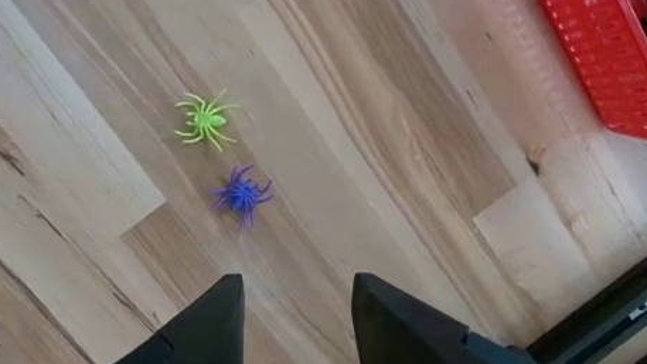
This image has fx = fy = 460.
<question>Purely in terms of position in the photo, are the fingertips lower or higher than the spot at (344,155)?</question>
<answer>Lower</answer>
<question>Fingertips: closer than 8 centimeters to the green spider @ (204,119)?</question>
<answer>No</answer>
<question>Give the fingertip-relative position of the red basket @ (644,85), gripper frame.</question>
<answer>Right by 17.2 centimeters / up by 3.7 centimeters / forward by 12.9 centimeters</answer>
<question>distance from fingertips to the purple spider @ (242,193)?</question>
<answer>14.5 centimeters</answer>
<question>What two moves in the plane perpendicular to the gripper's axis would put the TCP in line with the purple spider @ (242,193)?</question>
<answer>Left by 2.1 centimeters / down by 2.1 centimeters</answer>
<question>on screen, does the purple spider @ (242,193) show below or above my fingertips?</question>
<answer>Above</answer>
